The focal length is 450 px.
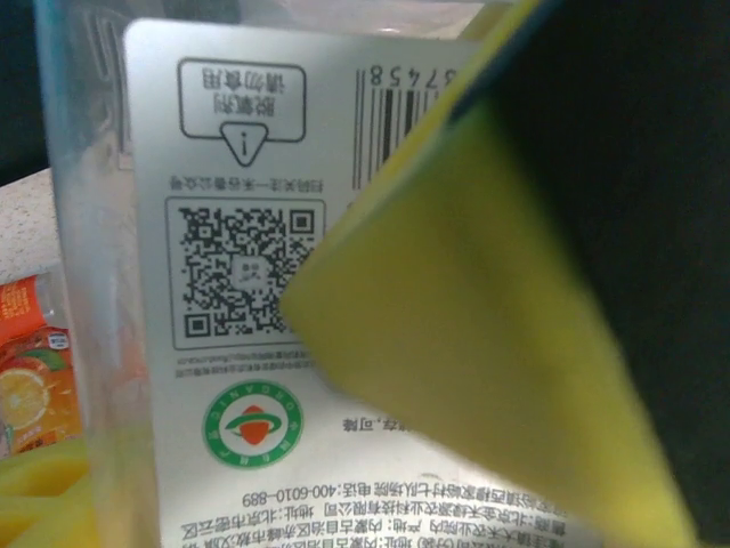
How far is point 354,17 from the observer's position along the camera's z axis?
32.3cm

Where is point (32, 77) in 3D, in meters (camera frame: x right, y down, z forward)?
(-0.328, -0.193, 0.433)

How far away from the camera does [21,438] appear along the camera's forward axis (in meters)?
0.265

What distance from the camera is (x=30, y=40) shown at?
416 millimetres

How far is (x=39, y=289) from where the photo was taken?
31.8 centimetres

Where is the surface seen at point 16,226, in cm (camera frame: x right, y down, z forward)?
(-33.9, -4.5, 42.7)

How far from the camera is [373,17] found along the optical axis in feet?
1.066

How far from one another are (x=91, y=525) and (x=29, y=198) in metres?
0.516

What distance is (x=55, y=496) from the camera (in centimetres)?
6.6

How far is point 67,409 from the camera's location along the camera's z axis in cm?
27.7

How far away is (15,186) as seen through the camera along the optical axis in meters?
0.459

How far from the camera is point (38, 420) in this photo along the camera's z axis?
10.56 inches

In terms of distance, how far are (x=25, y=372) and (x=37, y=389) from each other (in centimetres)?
1.6

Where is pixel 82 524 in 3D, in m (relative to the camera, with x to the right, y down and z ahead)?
(-0.035, 0.031, 0.055)
